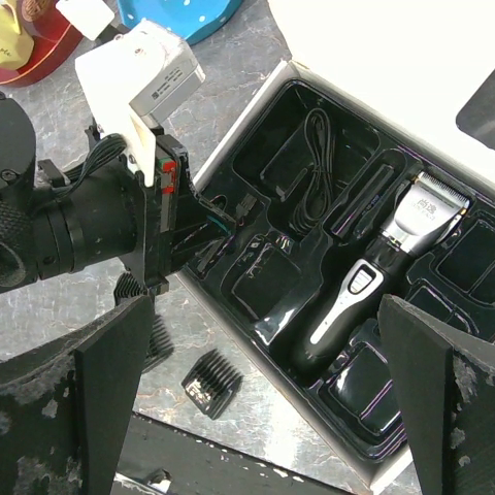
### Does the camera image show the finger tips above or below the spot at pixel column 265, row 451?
The finger tips appear above the spot at pixel column 265, row 451 in the camera image.

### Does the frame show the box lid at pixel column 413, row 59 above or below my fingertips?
In the frame, the box lid at pixel column 413, row 59 is above the fingertips.

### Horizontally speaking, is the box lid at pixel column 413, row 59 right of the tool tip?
Yes

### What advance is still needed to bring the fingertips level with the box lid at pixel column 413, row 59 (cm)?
Roughly 21.7 cm ahead of the tips.

